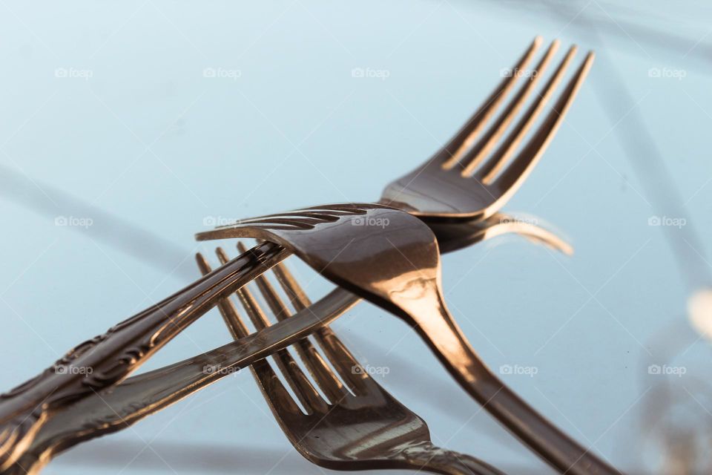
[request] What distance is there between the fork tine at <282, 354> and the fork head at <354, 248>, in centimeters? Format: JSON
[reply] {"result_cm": 3.0}
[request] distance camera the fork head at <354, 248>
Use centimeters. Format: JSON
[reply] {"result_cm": 25.5}
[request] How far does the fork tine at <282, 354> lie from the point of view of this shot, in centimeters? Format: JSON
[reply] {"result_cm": 26.8}
